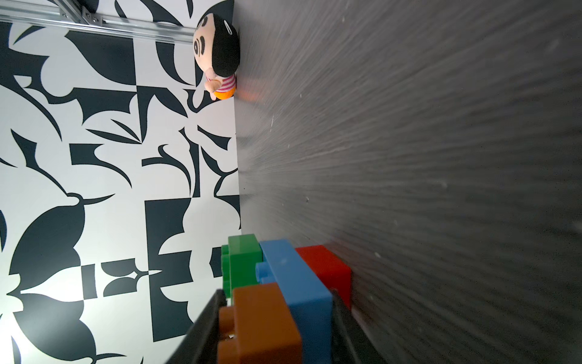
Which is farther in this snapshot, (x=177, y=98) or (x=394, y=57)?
(x=177, y=98)

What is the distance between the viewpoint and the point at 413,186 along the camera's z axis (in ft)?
0.217

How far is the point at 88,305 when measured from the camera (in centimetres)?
60.5

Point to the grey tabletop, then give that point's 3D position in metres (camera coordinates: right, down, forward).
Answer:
(441, 157), at (0.045, -0.007, 0.057)

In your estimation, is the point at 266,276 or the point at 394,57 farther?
the point at 266,276

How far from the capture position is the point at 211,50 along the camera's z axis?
41.9cm

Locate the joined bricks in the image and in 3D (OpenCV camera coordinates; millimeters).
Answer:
(296, 284), at (7, 41, 88)

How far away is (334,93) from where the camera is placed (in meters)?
0.107

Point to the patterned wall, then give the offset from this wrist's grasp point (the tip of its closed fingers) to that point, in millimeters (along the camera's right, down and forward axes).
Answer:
(94,157), offset (-551, -123, 507)

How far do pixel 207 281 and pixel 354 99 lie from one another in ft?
2.470

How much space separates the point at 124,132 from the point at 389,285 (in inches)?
30.46

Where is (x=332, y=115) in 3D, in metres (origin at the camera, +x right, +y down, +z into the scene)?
(0.028, -0.034, 0.110)

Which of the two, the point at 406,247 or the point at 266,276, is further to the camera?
the point at 266,276

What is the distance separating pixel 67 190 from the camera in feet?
1.921

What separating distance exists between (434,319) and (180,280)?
763 mm

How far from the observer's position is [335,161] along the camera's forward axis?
109mm

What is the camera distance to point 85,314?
603 mm

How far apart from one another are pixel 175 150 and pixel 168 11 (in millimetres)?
363

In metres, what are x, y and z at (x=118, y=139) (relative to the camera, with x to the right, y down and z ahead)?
(-0.492, -0.125, 0.619)

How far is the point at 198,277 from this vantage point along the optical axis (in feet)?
2.260

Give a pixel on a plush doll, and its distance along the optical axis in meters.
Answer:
(220, 50), 0.427 meters
